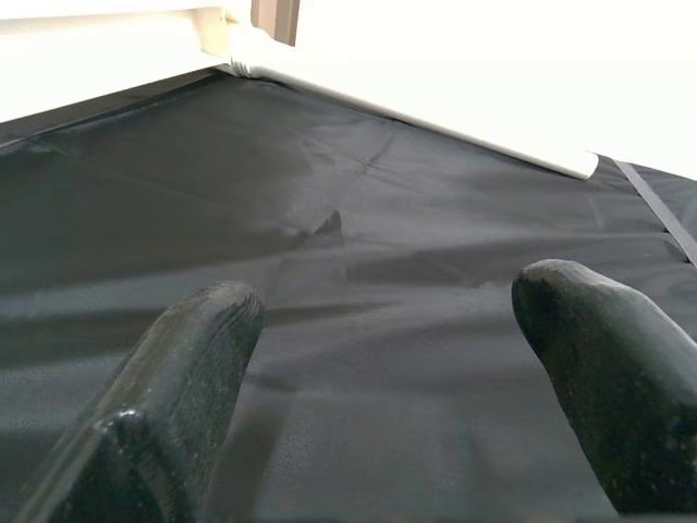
depth to the spot at 384,434:
16 cm
depth reading for the spot at 185,95:
41 cm
camera range to the leg near 413,116:
46 cm
foreground pick, the spot at 44,168 vs the spot at 291,173:
the spot at 44,168
